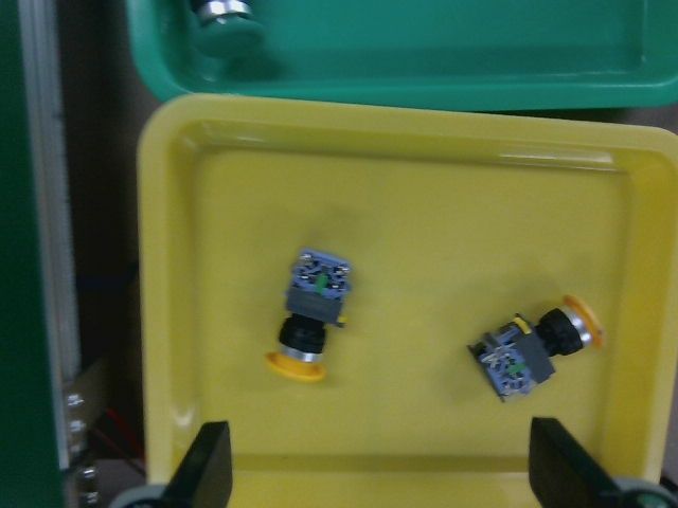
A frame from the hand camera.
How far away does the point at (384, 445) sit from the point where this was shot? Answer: The depth is 13.6 in.
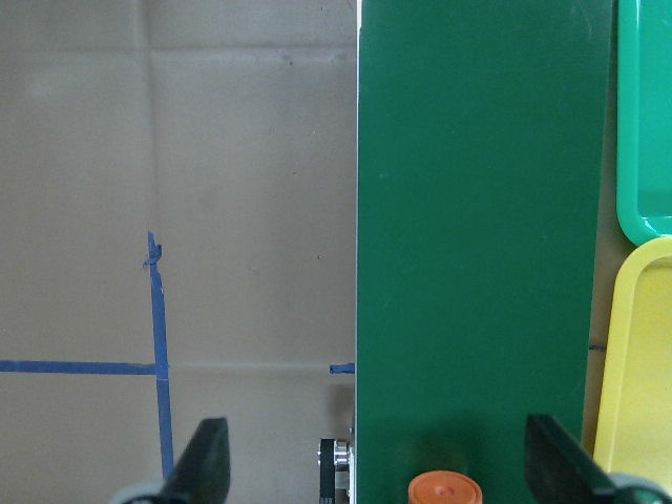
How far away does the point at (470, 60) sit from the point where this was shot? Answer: The depth is 11.3 in.
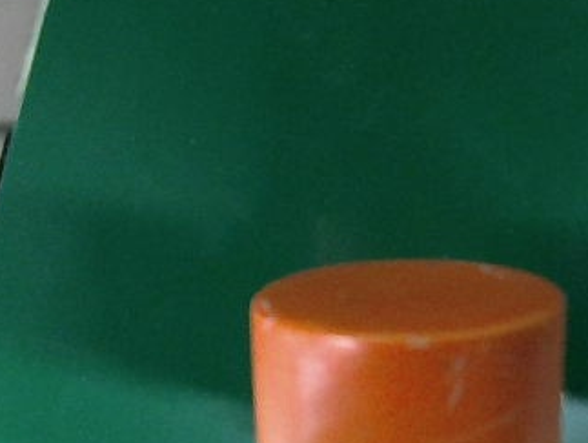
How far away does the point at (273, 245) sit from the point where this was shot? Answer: The depth is 7.3 in.
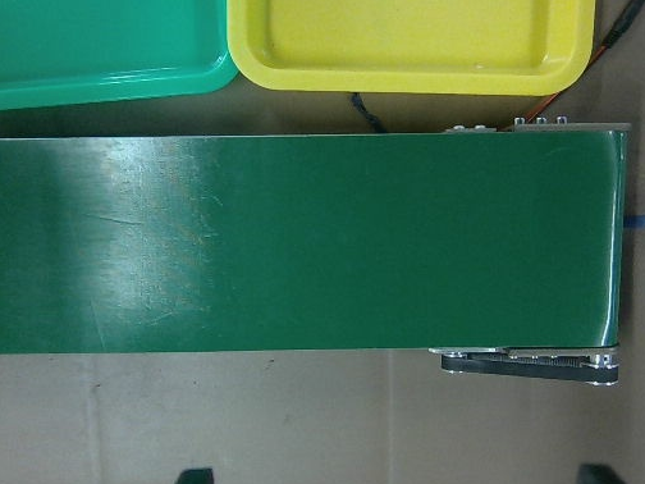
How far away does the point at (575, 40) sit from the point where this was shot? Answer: The depth is 16.8 in.
